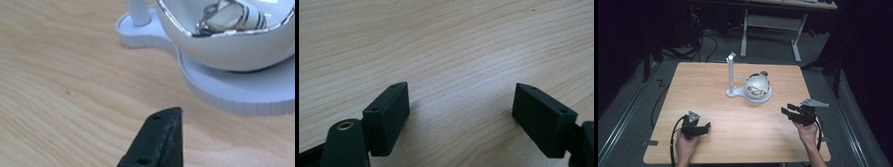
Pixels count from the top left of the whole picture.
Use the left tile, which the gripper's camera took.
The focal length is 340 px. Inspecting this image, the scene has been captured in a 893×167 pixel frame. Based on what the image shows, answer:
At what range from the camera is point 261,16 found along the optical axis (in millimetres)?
225

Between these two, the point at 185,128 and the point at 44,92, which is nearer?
the point at 185,128

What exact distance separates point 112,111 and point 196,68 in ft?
0.277

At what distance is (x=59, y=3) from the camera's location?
52.2cm

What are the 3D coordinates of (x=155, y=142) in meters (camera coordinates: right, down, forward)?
(0.002, 0.015, 0.086)

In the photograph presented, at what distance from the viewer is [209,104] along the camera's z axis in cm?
28.7

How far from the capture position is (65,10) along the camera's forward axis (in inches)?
19.81

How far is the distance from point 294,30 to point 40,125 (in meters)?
0.240

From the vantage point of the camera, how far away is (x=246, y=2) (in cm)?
30.9

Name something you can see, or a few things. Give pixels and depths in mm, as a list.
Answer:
- bowl (250,30): 224 mm

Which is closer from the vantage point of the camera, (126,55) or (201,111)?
(201,111)

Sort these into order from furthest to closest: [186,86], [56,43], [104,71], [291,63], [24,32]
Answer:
[24,32]
[56,43]
[104,71]
[186,86]
[291,63]

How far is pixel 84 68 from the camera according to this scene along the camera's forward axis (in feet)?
1.268

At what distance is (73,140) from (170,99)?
0.091 metres

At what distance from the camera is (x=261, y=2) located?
0.988 ft

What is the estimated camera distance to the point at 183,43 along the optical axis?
25.8 centimetres

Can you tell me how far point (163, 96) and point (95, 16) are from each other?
19.5 centimetres

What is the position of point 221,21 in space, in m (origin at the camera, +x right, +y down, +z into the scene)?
(0.054, -0.045, 0.250)
